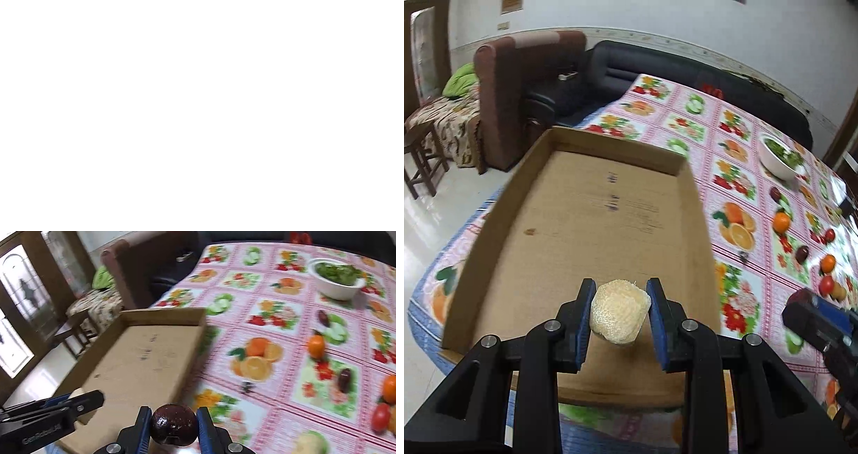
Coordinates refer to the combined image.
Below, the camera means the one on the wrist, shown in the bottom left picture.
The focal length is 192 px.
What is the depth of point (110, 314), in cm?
172.3
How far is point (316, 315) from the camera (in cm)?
27.5
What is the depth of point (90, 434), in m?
0.245
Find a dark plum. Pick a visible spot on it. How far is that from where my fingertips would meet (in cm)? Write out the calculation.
Where the fingertips would meet: pixel (174, 415), depth: about 12.9 cm
Dark plum: pixel (174, 424), depth: about 10.8 cm
Forward = object depth - fingertip depth = 10.8 - 12.9 = -2.1 cm
Right of the fingertips: about 0.0 cm
Down from the fingertips: about -0.1 cm
Distance = sqrt(forward^2 + right^2 + down^2) = sqrt((-2.1)^2 + 0.0^2 + (-0.1)^2) = 2.1 cm
